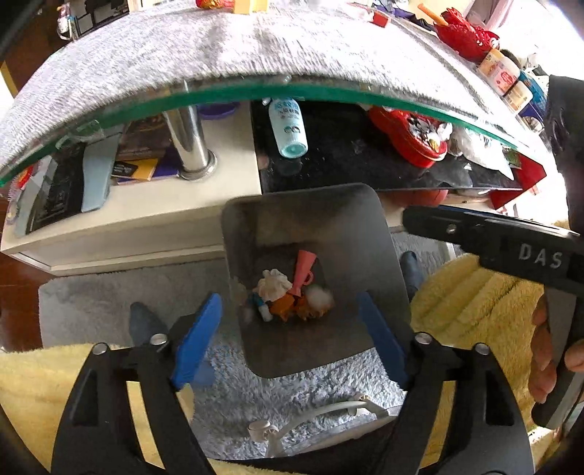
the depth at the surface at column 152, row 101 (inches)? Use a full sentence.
Relative to the camera, the surface at column 152, row 101 sits at a depth of 3.6 in.

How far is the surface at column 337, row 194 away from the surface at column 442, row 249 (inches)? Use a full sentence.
The distance of the surface at column 337, row 194 from the surface at column 442, row 249 is about 18.9 in.

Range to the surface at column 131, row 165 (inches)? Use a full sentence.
The image puts the surface at column 131, row 165 at a depth of 9.3 in.

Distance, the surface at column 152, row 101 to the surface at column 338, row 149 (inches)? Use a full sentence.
The vector from the surface at column 152, row 101 to the surface at column 338, row 149 has a length of 10.8 in.

